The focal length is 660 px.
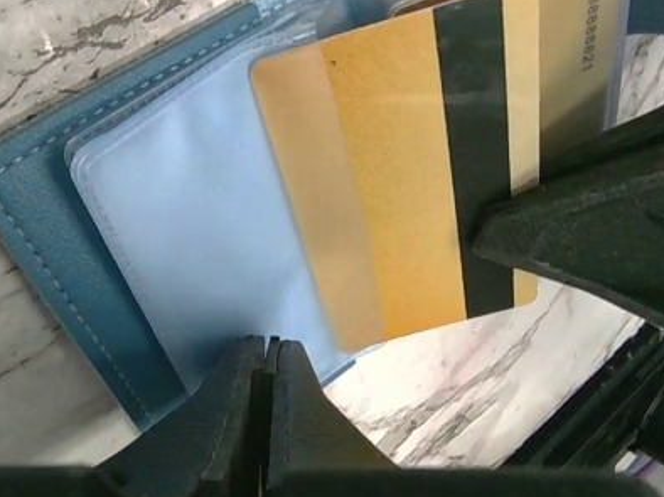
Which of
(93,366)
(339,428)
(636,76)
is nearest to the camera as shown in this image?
(339,428)

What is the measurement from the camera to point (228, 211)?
12.8 cm

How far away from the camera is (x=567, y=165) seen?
151 millimetres

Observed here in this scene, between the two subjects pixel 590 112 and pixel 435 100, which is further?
pixel 590 112

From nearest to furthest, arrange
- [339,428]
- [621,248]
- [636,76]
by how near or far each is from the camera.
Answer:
[339,428]
[621,248]
[636,76]

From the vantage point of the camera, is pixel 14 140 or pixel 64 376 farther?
pixel 64 376

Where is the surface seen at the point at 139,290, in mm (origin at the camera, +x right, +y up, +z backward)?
(-36, -8, -120)

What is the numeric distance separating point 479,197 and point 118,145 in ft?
0.265

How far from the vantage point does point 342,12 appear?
128 mm

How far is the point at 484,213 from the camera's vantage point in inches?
6.01

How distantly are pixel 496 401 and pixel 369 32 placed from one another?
194mm

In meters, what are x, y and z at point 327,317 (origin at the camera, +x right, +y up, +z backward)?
(-0.001, -0.017, -0.163)

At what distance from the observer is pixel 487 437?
284mm

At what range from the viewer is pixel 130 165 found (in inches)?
4.29

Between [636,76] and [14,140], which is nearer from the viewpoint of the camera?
[14,140]

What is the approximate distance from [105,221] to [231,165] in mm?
27

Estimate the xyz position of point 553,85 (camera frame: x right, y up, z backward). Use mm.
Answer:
(48, 36, -148)

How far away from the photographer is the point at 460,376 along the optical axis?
242mm

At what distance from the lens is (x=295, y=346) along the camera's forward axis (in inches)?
5.36

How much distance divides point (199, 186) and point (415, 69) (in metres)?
0.046

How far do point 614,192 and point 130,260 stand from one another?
0.321ft

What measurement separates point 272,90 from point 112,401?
0.073 metres

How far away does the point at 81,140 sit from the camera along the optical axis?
0.104 metres
